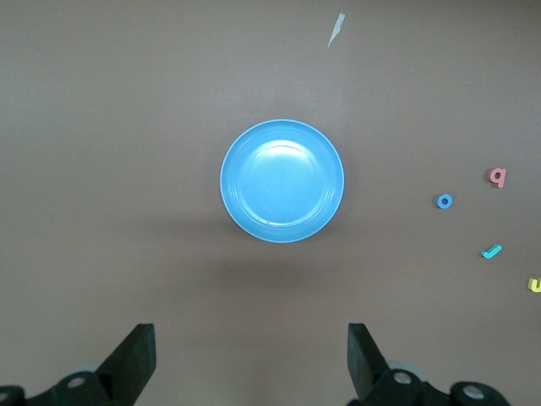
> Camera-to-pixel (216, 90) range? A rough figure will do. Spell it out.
Five hundred twenty-five millimetres.
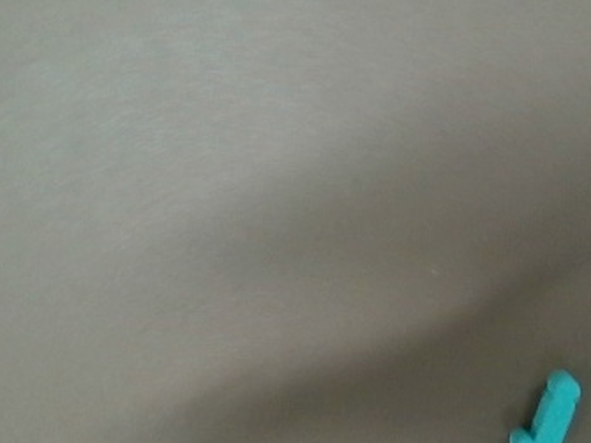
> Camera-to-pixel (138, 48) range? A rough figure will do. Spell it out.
Two hundred twenty-eight millimetres.
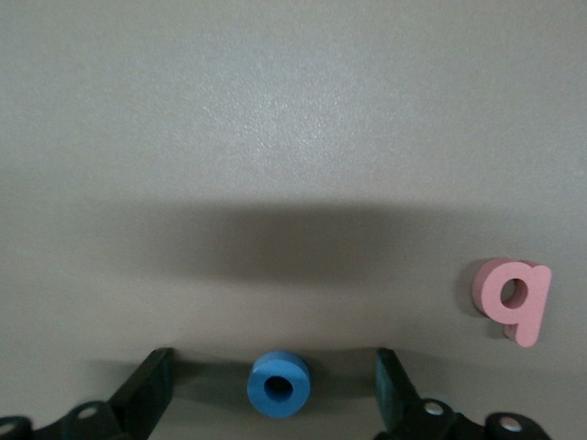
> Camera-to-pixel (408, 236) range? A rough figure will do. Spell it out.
One hundred forty millimetres.
